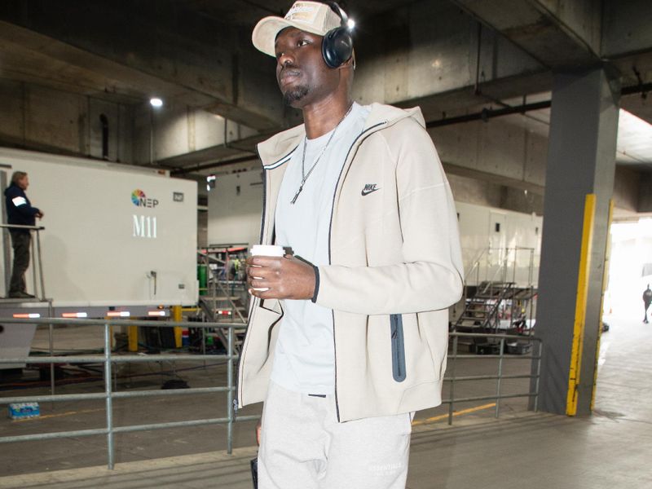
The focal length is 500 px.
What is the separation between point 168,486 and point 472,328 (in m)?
11.9

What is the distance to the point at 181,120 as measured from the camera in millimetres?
13641

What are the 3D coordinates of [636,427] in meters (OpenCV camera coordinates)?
(3.92, 2.31, 6.28)

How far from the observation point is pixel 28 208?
6.29 meters

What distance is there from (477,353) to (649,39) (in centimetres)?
863

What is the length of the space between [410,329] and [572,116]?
20.7ft

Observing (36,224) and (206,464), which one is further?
(36,224)

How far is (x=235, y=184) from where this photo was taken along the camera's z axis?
1075 cm

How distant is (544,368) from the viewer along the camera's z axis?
6652mm

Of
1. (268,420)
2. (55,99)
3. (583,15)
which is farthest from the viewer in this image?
(55,99)

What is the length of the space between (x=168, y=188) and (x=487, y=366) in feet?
25.4

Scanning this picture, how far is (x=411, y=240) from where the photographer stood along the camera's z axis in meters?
1.18

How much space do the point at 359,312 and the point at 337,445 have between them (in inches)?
14.9

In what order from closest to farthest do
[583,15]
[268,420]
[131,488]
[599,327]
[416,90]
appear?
[268,420] < [131,488] < [583,15] < [599,327] < [416,90]

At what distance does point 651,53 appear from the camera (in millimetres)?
5836

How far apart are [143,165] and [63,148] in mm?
2324

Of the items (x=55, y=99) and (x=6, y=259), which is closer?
(x=6, y=259)

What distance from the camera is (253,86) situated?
29.5 feet

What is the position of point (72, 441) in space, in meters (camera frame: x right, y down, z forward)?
(-2.70, 2.10, 5.30)

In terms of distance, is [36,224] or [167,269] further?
[167,269]

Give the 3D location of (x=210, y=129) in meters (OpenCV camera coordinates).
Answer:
(-2.93, -2.93, 12.60)

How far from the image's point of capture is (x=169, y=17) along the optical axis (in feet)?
25.3

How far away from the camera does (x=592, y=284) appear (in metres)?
6.39
